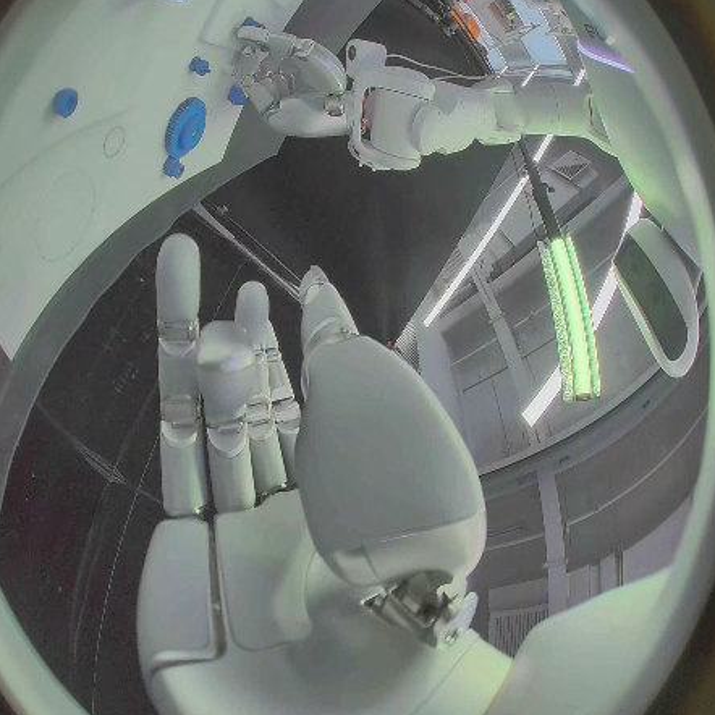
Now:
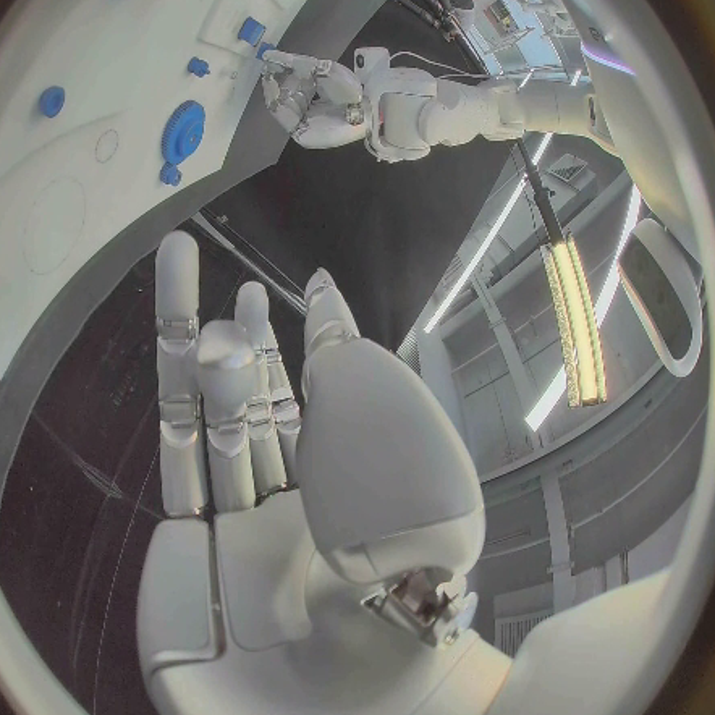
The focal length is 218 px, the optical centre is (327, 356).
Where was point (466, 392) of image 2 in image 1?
[465, 386]
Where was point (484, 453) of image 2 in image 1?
[482, 447]
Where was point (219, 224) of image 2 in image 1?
[219, 214]
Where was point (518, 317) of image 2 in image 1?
[518, 313]
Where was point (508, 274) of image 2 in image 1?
[509, 269]
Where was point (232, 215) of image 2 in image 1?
[232, 206]
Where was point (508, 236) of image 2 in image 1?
[509, 232]
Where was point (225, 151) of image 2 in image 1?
[226, 144]
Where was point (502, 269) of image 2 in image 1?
[503, 264]
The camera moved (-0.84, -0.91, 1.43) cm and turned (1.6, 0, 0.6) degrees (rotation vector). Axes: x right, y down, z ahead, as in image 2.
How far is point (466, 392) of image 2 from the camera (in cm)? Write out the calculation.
Match in image 1: (465, 386)
Lens distortion: too large to triangulate
Depth ≈ 241.9 cm
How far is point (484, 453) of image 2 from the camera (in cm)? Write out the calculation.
Match in image 1: (482, 447)
Lens distortion: too large to triangulate
Depth ≈ 198.5 cm
